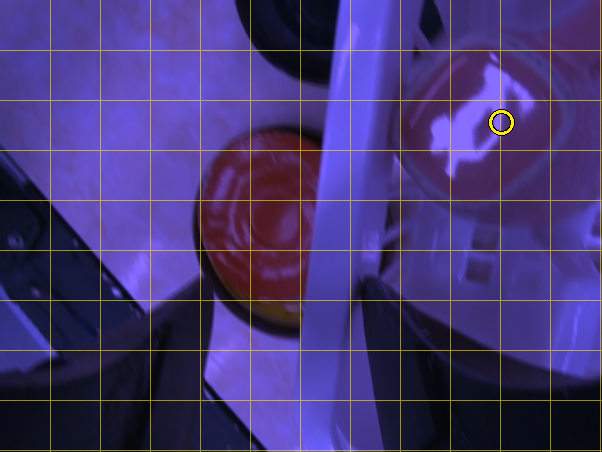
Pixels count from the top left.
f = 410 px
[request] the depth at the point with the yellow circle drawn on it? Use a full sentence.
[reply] The distance from the camera to the point with the yellow circle drawn on it comes out to 11.9 centimeters.
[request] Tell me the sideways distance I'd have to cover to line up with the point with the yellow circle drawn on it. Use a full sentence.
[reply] The arm's lateral step to align the jaws with the point with the yellow circle drawn on it is 6.4 centimeters to the right.
